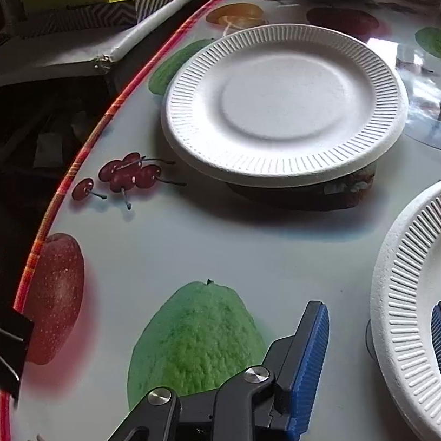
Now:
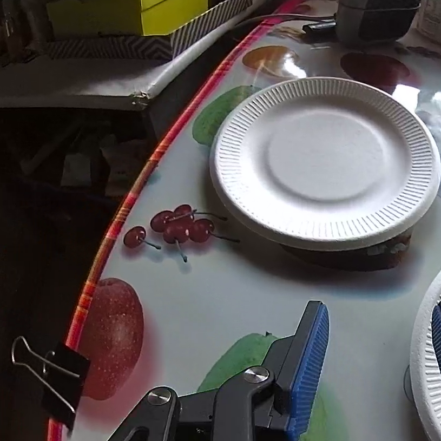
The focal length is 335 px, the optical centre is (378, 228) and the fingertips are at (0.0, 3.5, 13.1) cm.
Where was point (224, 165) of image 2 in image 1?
[175, 109]
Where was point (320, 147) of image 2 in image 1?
[277, 88]
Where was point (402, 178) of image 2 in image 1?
[365, 116]
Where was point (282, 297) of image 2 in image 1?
[227, 241]
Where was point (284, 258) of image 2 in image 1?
[232, 199]
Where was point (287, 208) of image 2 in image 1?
[238, 147]
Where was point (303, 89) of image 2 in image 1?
[263, 35]
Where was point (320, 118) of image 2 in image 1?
[279, 62]
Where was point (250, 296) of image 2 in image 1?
[193, 240]
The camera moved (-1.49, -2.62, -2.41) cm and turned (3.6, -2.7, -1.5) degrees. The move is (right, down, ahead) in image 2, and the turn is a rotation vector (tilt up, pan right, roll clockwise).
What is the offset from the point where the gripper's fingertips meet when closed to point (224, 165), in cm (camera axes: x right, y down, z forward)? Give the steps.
In image 1: (175, 109)
Lens distortion: too large to triangulate
Depth by eye ≈ 22.0 cm
Right of the camera ≈ -11.1 cm
Down from the camera ≈ -4.5 cm
From the fingertips = (right, down, depth) − fingertips = (-11.1, -4.5, 22.0) − (0.0, 3.5, 13.1) = (-11.1, -8.0, 8.9) cm
Between the fingers? no
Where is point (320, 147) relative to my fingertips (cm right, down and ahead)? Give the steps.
In image 1: (277, 88)
Lens distortion: too large to triangulate
Depth by eye ≈ 25.7 cm
Right of the camera ≈ -4.6 cm
Down from the camera ≈ -6.4 cm
From the fingertips = (right, down, depth) − fingertips = (-4.6, -6.4, 25.7) − (0.0, 3.5, 13.1) = (-4.6, -9.9, 12.6) cm
Between the fingers? no
